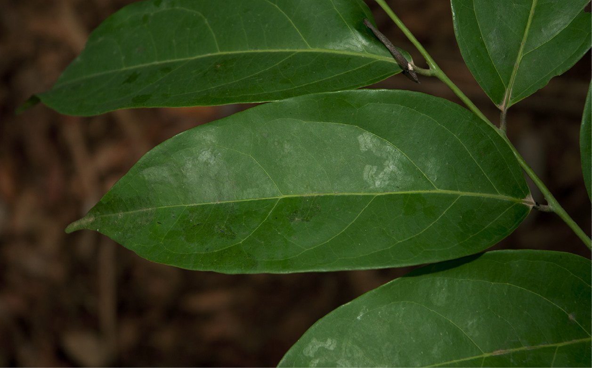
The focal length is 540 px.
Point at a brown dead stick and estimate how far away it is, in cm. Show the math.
Position in the image: (394, 53)
Opposite edges: (365, 19), (419, 82)
Apparent size = sqrt((419 - 365)^2 + (82 - 19)^2) = 83 px
Physical size: about 2.2 cm
Depth = focal length * physical size / apparent size = 540 * 2.2 / 83 = 14.3 cm
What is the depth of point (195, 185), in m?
0.131
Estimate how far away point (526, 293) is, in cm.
13.3
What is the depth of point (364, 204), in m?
0.129
